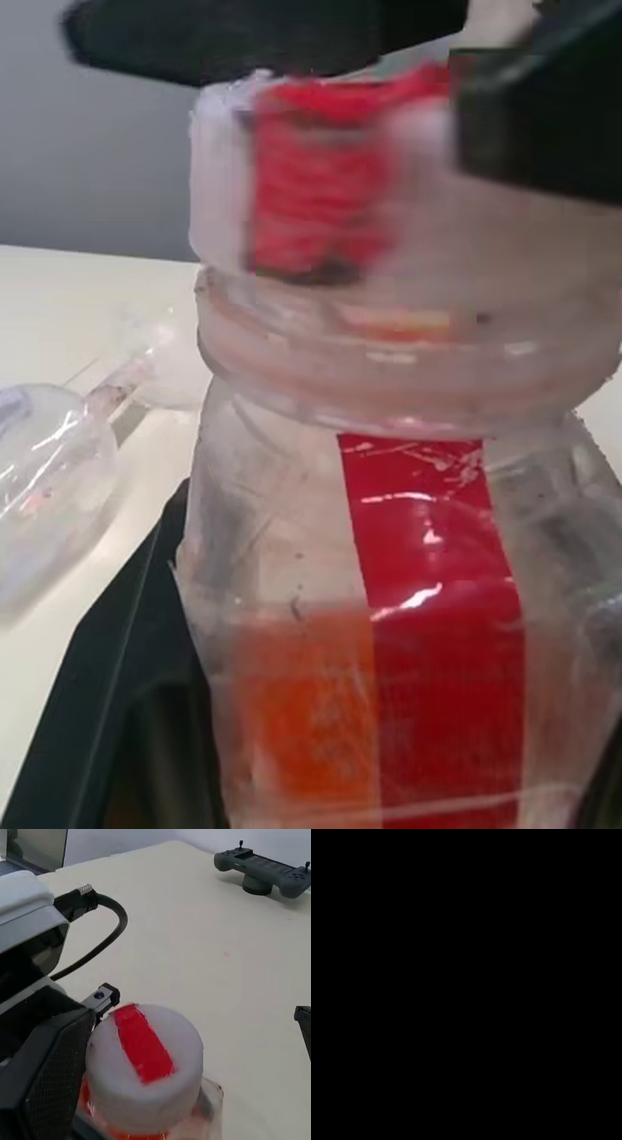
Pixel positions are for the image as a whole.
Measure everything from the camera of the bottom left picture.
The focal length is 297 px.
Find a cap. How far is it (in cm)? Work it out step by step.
Position in the image: (143, 1065)
Edge pixels: (144, 1004), (144, 1133)
Size in pixels = 1133 - 1004 = 129 px
Actual size: about 4.6 cm
Distance = focal length * actual size / size in pixels = 297 * 4.6 / 129 = 10.6 cm
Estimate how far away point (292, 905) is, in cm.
59.5
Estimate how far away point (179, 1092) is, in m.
0.094
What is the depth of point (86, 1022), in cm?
9.1
